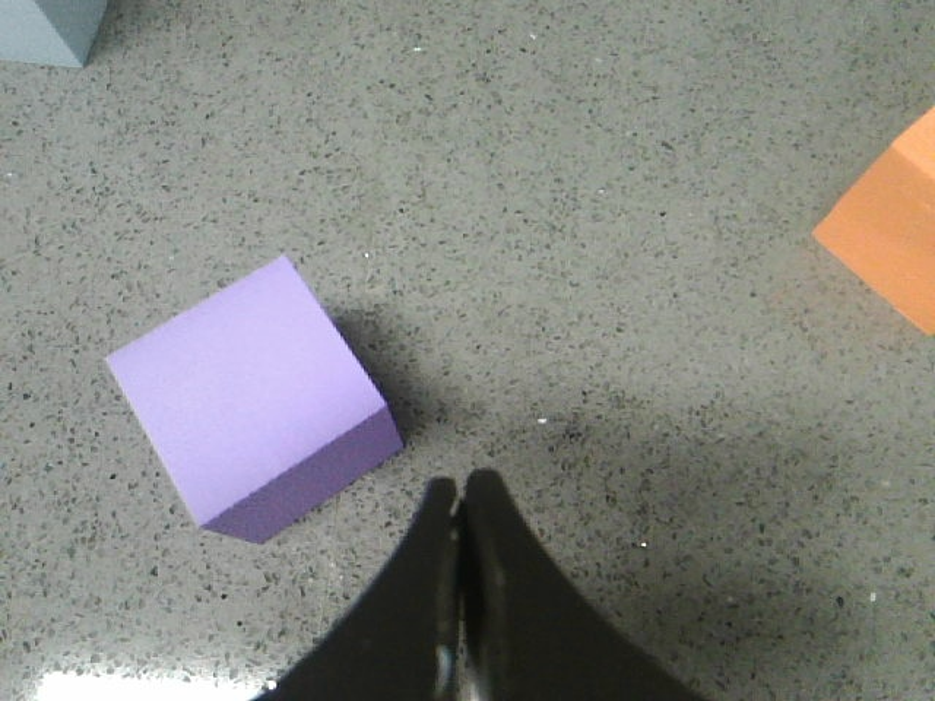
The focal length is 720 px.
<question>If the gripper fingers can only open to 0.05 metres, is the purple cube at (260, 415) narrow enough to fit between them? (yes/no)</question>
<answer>no</answer>
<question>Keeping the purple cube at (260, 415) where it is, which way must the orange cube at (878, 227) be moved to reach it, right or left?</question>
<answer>left</answer>
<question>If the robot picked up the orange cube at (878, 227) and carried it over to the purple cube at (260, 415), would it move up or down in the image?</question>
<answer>down</answer>
